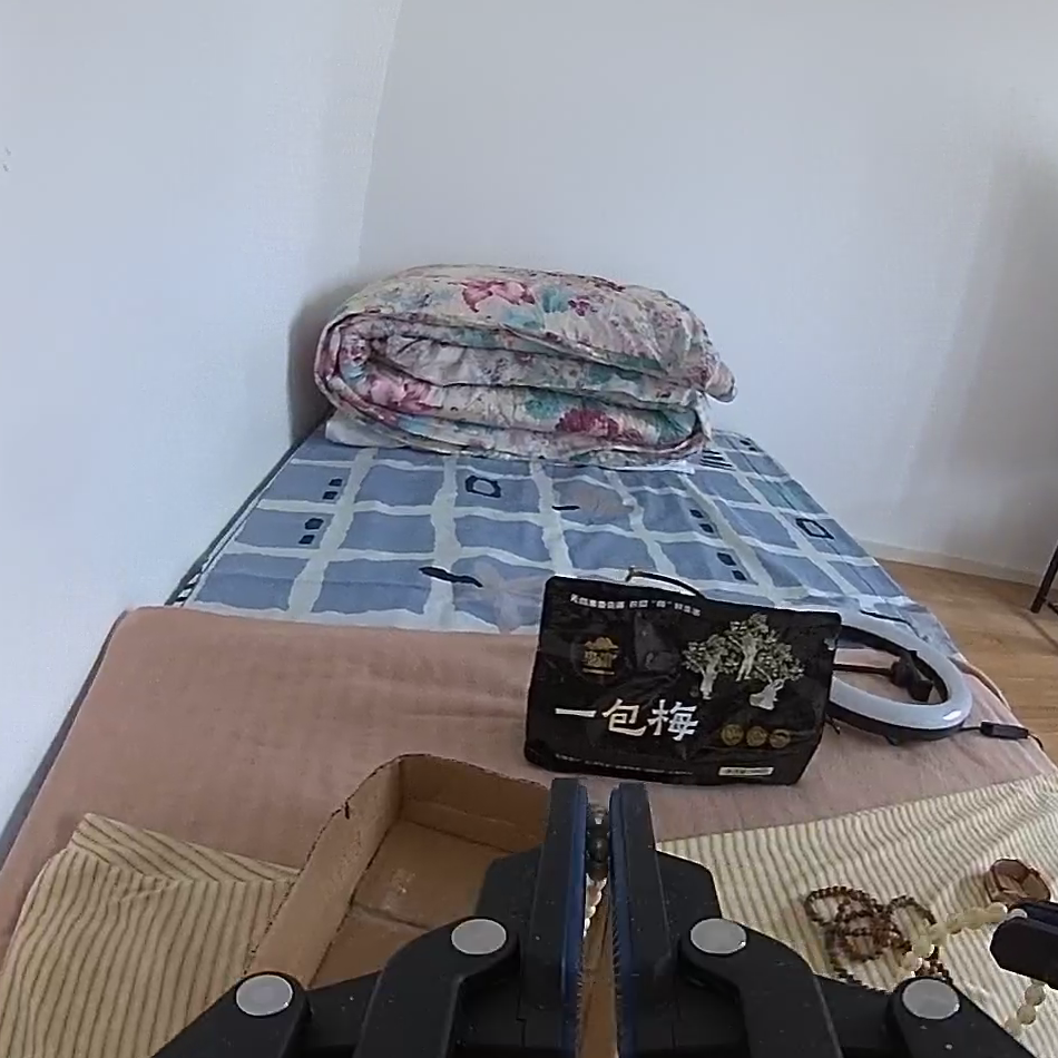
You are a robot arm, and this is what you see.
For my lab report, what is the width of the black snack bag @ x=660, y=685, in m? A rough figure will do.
Roughly 0.15 m.
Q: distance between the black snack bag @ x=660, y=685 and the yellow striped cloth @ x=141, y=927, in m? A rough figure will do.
Roughly 0.40 m.
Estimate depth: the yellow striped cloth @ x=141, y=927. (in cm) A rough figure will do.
Roughly 32 cm.
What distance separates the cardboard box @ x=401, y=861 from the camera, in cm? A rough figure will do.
Roughly 41 cm.
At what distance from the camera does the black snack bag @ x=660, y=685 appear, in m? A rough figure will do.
Roughly 0.52 m.
